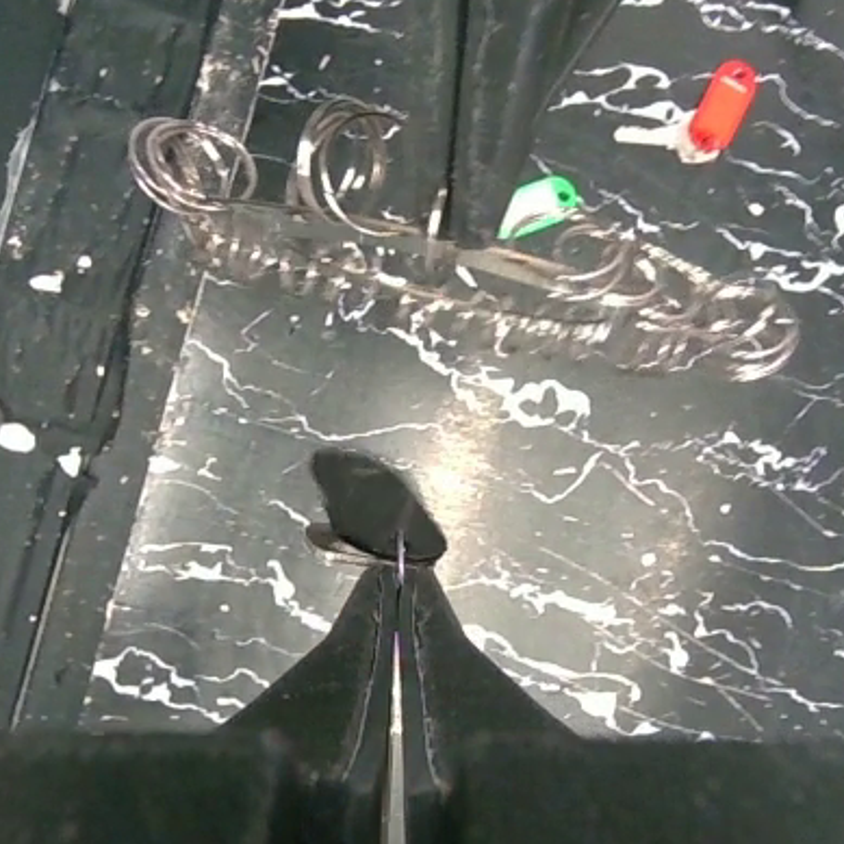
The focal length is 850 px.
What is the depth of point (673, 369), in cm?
43.9
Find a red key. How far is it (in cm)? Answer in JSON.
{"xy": [727, 96], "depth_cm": 42.6}
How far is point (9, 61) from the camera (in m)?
0.40
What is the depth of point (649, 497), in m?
0.44
